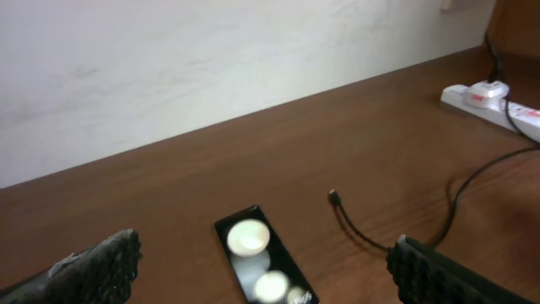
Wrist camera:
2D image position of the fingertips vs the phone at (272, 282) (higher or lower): Higher.
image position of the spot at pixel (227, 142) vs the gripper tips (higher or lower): Higher.
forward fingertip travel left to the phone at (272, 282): 0.143 metres.
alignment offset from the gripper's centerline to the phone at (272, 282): 0.003 metres right, 0.197 metres down.
